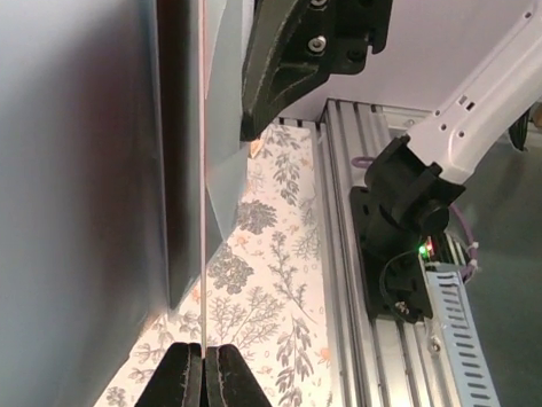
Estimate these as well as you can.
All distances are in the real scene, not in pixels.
The straight-line distance between pixel column 30, row 194 and pixel column 49, row 102 is 0.017 m.
The 3D distance between pixel column 383, row 306 and pixel column 293, row 47 comes to 0.423 m.
Measured from the camera, pixel column 114, row 282 sits behind pixel column 30, row 194 by 0.035 m.
The z-distance from the camera to pixel column 49, row 102 is 0.085 m.
